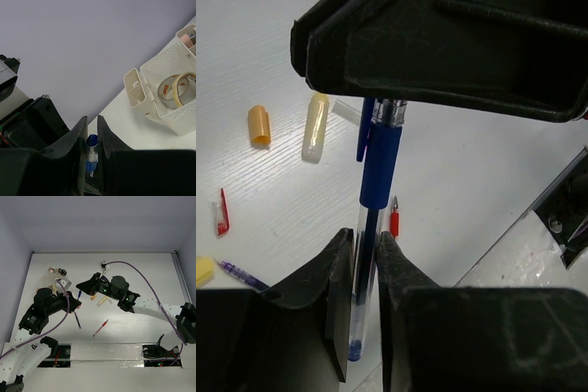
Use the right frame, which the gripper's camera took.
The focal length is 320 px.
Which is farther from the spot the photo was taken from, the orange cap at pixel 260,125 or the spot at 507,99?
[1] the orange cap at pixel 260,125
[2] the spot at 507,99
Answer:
1
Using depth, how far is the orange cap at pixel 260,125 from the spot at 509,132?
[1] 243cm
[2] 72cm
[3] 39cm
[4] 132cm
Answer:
3
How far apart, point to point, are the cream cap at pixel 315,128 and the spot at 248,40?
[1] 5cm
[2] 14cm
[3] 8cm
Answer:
2
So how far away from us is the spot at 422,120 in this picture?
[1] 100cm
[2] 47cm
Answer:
2
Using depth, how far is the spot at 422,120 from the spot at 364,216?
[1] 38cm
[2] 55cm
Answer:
1
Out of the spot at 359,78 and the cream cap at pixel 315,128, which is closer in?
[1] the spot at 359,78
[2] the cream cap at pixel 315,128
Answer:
1
